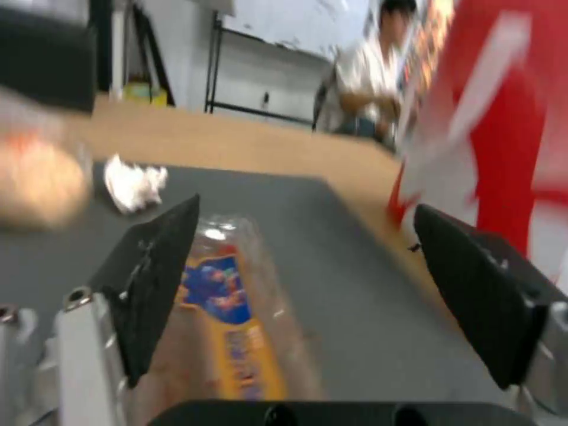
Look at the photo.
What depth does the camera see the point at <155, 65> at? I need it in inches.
84.0 inches
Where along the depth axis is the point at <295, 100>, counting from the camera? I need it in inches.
133.4 inches
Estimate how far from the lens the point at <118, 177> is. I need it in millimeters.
298 millimeters
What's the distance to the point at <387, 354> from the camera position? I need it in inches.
10.6 inches
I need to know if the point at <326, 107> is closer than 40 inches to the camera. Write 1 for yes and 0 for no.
0
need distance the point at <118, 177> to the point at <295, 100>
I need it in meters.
3.256 meters
